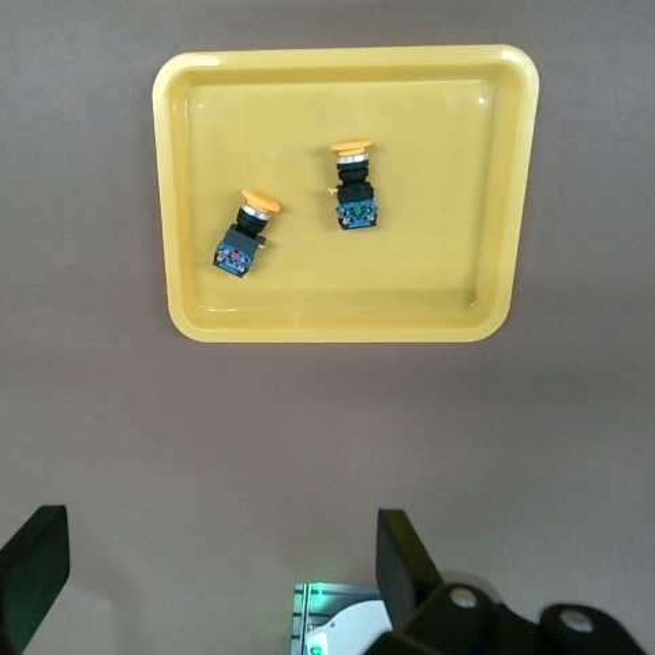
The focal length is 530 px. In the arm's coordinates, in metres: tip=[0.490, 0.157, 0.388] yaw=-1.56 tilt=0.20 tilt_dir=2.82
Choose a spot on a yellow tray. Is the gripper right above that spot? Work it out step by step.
Yellow tray: at (243, 119)
Spot straight below the gripper: (273, 273)
Offset right in the picture ≈ -0.026 m
Offset up in the picture ≈ 0.146 m
Picture right, in the arm's axes = (cos(yaw), sin(yaw)) = (cos(-1.56), sin(-1.56)) = (0.011, -1.000)
Picture up, in the arm's axes = (-sin(yaw), cos(yaw)) = (1.000, 0.011)
Move = offset right × picture right + offset up × picture up = -0.026 × (0.011, -1.000) + 0.146 × (1.000, 0.011) = (0.146, 0.028) m
Goal = tip + move = (0.490, 0.157) + (0.146, 0.028) = (0.636, 0.185) m
Distance to move = √(0.146² + 0.028²) = 0.149 m
Lined up (within 0.02 m)? 0.149 ≥ 0.02, so no
